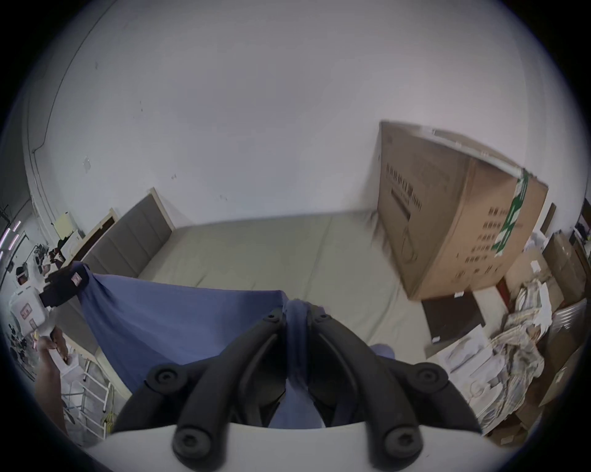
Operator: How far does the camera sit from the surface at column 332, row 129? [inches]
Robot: around 28.4 inches
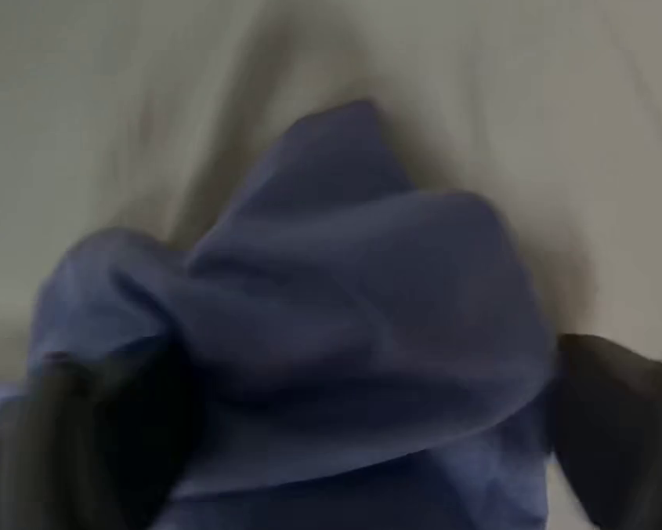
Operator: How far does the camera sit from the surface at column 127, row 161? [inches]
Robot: around 5.5 inches
